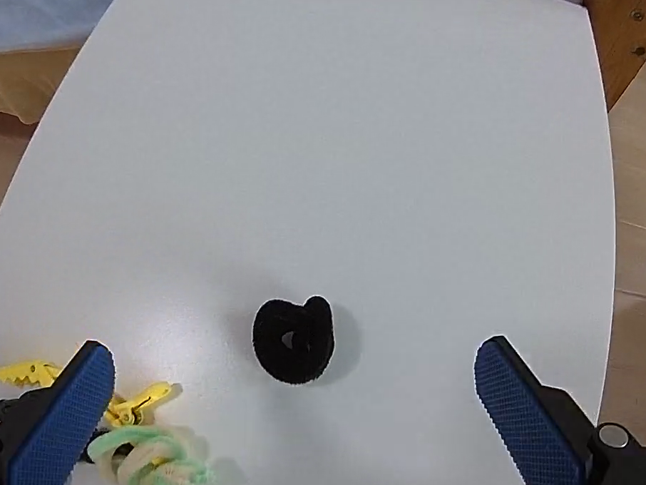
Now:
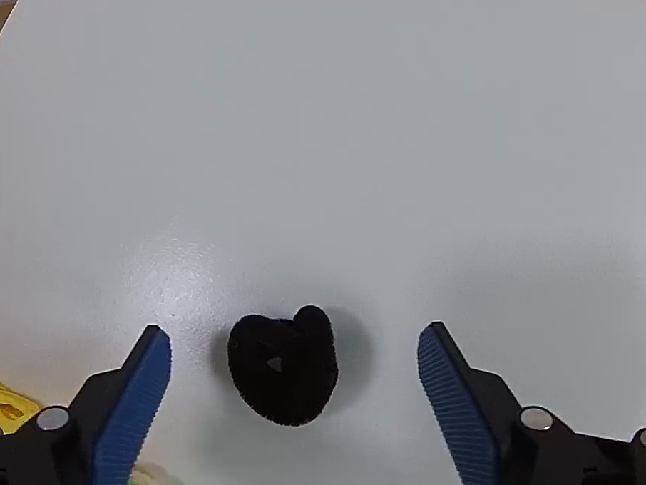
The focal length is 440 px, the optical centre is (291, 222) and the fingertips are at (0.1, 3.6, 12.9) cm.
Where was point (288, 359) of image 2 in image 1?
[298, 335]
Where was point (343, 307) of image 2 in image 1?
[340, 304]
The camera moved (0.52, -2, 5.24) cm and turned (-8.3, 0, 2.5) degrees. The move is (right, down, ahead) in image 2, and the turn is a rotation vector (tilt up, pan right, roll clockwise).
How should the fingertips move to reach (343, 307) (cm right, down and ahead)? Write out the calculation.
Same point in image 1: (340, 304)
Lens distortion: small
Corrected for the turn = (340, 304) rotated by (8.3, 0, -2.5) degrees = (341, 237)
Disparity in y = 237 - 307 = -70 px
Pixels from centre = 237 - 222 = 15 px
Depth = (focal length · move down - pixels from centre · move ahead) / disparity = (440 · (-2) - 15 · 5.24) / (-70) = (-880 - 78.6) / (-70) = -958.6 / (-70) = 13.7 cm
Right of the camera = (x - centre x) · depth / focal length = (343 - 291) · 13.7 / 440 = 1.6 cm
Down from the camera = (y - centre y) · depth / focal length = (307 - 222) · 13.7 / 440 = 2.6 cm
From the fingertips = (right, down, depth) - fingertips = (1.6, 2.6, 13.7) - (0.1, 3.6, 12.9) = (1.5, -1.0, 0.8) cm
If I closed now, would that point be between the fingertips? maybe
